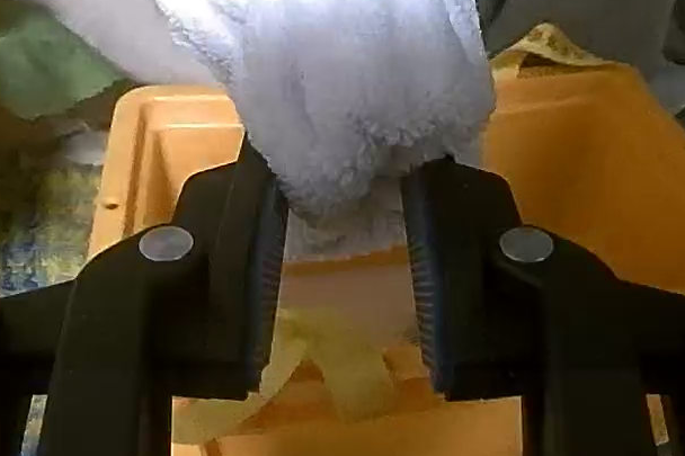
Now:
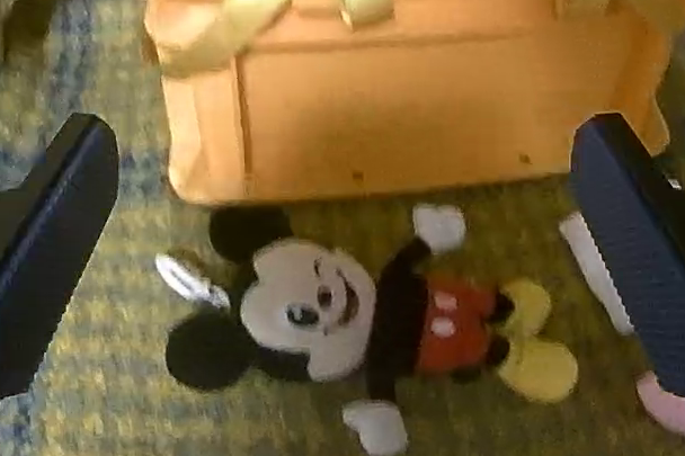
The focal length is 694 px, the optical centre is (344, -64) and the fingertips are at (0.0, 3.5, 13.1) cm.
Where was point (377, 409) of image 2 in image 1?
out of view
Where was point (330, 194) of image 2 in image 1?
out of view
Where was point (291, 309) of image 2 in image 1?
out of view
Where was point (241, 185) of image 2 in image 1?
out of view
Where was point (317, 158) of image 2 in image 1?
out of view
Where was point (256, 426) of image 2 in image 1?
out of view
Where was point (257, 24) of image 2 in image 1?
[231, 431]
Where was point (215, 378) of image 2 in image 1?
out of view
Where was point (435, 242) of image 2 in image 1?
out of view
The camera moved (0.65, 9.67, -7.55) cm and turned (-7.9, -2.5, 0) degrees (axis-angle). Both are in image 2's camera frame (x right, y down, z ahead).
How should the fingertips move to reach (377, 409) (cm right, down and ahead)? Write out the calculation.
Same point in image 1: out of view, so can't triangulate
Depth by eye ≈ 21.6 cm
Right of the camera ≈ 1.2 cm
Down from the camera ≈ 17.8 cm
Offset = (right, down, depth) - fingertips = (1.2, 17.8, 21.6) - (0.0, 3.5, 13.1) = (1.2, 14.3, 8.5) cm
Between the fingers? no
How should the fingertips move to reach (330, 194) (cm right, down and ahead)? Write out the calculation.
Same point in image 1: out of view, so can't triangulate
Depth by eye ≈ 34.0 cm
Right of the camera ≈ -0.7 cm
Down from the camera ≈ 13.3 cm
Offset = (right, down, depth) - fingertips = (-0.7, 13.3, 34.0) - (0.0, 3.5, 13.1) = (-0.7, 9.8, 20.9) cm
Between the fingers? no
